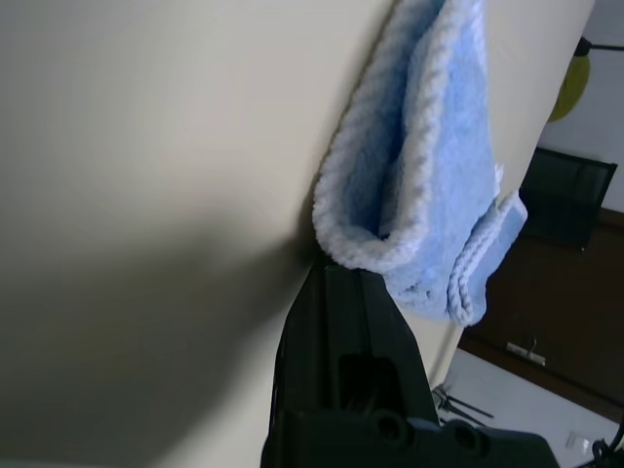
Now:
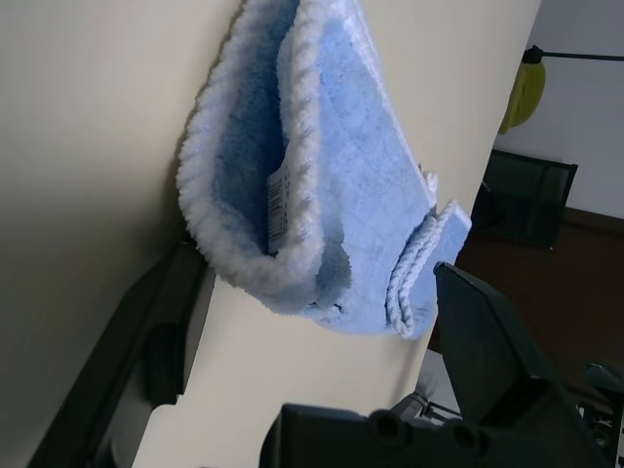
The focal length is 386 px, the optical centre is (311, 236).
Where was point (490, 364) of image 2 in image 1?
on the gripper
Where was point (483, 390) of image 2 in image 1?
on the gripper
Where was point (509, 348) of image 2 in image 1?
on the gripper
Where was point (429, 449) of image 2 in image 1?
on the gripper
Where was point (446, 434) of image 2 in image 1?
on the gripper
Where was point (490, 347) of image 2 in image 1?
on the gripper
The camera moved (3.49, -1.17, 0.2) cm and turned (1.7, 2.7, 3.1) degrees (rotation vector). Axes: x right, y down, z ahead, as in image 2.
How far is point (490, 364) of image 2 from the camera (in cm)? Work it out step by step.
Same point in image 1: it moves with the camera, so can't triangulate
Estimated depth ≈ 8.8 cm
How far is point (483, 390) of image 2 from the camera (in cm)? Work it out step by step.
Same point in image 1: it moves with the camera, so can't triangulate
Estimated depth ≈ 8.9 cm
